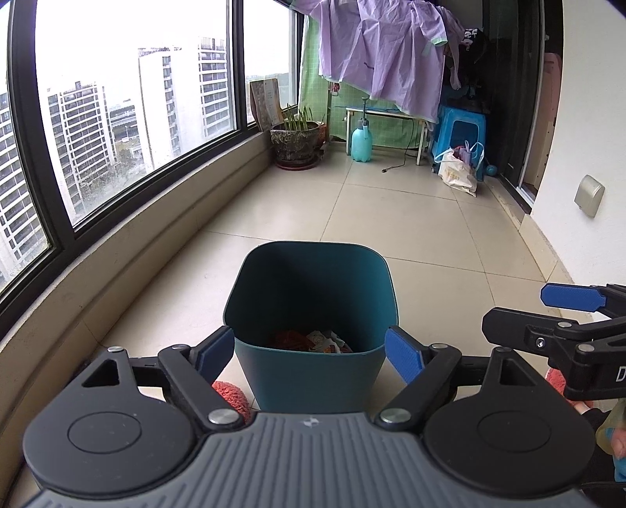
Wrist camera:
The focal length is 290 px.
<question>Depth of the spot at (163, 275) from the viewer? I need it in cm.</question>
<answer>Roughly 86.5 cm from the viewpoint.</answer>
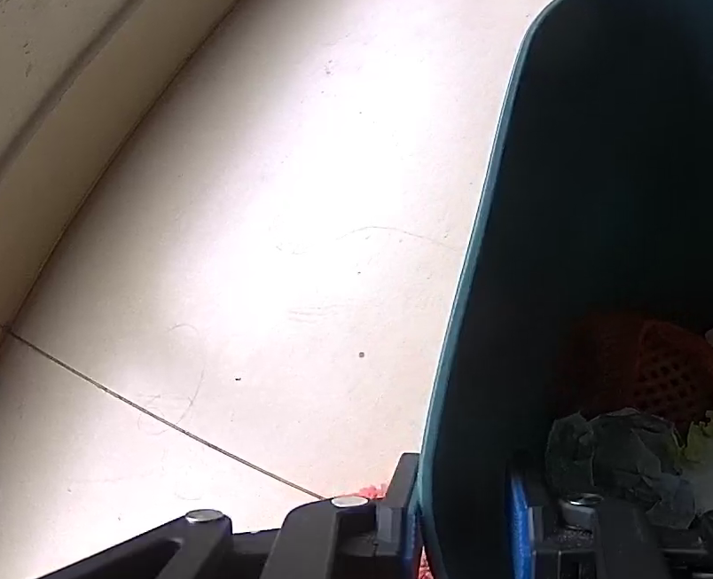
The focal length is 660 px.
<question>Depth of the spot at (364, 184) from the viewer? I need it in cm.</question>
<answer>Roughly 54.6 cm from the viewpoint.</answer>
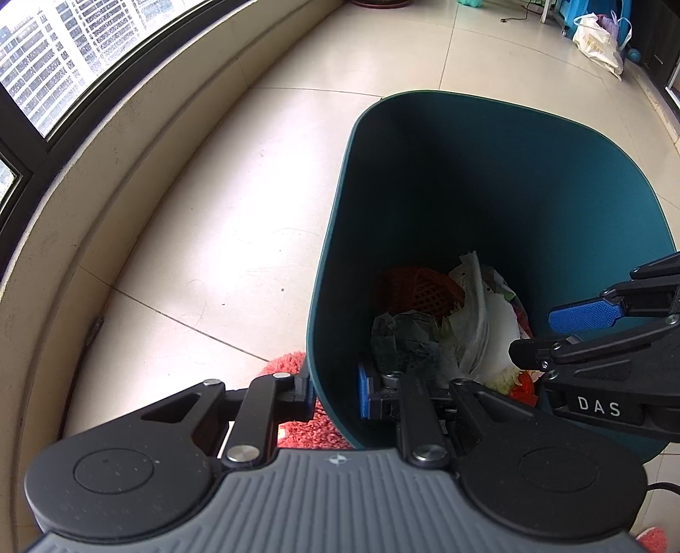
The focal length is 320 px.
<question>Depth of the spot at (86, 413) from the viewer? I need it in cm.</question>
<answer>Roughly 40.8 cm from the viewpoint.</answer>
